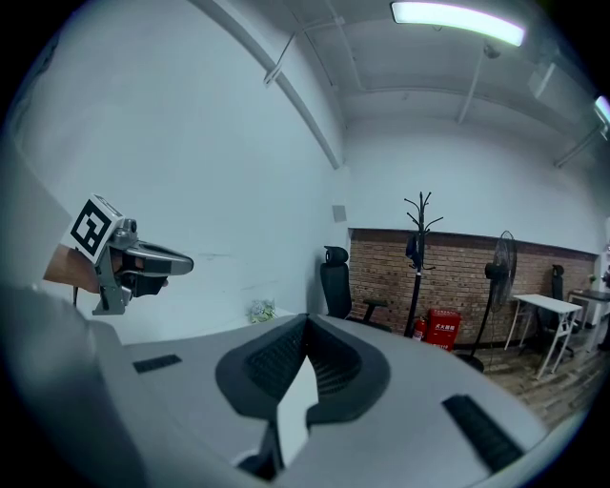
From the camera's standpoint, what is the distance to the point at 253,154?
61.4 centimetres

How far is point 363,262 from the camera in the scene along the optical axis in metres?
1.834

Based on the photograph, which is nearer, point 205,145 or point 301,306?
point 205,145

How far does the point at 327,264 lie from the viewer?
1.211 meters

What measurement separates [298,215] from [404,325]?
1.901 meters

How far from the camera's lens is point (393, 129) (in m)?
1.574

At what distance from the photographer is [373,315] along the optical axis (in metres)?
1.713

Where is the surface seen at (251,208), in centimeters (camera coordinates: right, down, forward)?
(-26.4, -16.4, 64.7)

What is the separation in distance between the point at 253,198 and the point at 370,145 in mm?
1966

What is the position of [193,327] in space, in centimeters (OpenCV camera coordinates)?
(-42.1, 31.3, 40.6)

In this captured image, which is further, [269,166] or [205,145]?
[269,166]

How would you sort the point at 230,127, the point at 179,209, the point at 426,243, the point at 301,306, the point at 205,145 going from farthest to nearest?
1. the point at 426,243
2. the point at 301,306
3. the point at 230,127
4. the point at 205,145
5. the point at 179,209

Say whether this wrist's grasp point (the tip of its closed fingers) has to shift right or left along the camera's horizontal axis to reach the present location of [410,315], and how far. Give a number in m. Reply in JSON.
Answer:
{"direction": "right", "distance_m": 1.025}

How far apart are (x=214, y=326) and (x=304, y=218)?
2.970 feet

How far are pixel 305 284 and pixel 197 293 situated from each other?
870 mm

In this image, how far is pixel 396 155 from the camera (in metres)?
1.558

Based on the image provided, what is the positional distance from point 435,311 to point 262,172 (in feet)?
7.343

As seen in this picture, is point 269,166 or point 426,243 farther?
point 426,243

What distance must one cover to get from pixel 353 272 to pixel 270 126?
1.813 m

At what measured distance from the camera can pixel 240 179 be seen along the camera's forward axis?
1.887ft

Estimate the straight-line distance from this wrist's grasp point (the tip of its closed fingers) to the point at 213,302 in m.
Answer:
0.561

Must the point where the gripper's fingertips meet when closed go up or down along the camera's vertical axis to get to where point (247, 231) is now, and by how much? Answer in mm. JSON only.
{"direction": "up", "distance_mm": 107}

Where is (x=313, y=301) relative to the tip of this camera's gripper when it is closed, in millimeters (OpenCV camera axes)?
(68, 533, 1266)

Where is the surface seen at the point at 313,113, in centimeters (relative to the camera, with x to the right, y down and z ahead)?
(5.2, -108.2, 97.1)

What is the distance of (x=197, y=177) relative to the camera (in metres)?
0.409

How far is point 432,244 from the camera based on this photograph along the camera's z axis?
4.774ft

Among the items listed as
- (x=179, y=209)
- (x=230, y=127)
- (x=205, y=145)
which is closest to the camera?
(x=179, y=209)
